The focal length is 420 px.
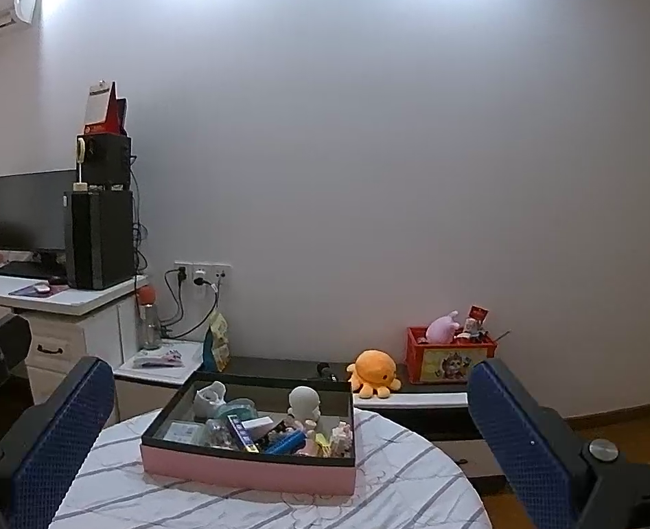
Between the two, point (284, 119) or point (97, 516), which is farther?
point (284, 119)

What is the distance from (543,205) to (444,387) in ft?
2.773

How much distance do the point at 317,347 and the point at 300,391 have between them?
108.1cm

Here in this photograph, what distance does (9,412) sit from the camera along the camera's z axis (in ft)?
5.134

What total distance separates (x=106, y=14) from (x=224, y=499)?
6.619 feet

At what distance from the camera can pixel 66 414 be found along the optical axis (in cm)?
8.3

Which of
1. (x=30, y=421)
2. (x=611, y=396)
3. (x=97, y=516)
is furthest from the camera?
(x=611, y=396)

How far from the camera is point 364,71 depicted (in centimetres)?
154.9

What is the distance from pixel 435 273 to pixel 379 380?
49.9cm

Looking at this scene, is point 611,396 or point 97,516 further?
point 611,396

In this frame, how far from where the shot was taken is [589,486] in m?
0.070

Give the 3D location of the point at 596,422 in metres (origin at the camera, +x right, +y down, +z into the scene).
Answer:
(1.386, 0.811, 1.719)

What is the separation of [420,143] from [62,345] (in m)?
1.497

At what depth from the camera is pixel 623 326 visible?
166.3 cm

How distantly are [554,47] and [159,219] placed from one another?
74.44 inches

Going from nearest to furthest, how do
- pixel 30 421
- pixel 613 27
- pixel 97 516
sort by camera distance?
pixel 30 421
pixel 97 516
pixel 613 27

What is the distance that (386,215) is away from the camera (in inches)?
63.92

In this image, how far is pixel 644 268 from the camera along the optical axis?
5.325 feet

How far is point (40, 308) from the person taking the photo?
1.166m

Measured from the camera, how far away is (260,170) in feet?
5.290

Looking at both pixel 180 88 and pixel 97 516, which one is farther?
pixel 180 88

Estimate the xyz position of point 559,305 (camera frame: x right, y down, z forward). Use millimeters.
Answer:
(1036, 189, 1656)

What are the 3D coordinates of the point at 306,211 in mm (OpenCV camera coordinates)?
(-71, -202, 1629)
